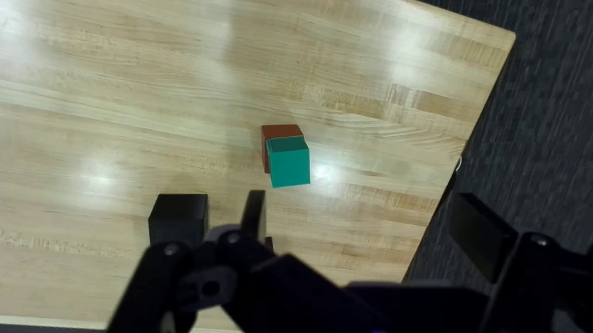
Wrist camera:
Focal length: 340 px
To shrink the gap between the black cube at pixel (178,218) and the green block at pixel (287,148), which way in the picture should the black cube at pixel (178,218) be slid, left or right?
right
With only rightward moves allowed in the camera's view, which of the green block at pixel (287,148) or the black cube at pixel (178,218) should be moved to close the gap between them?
the black cube
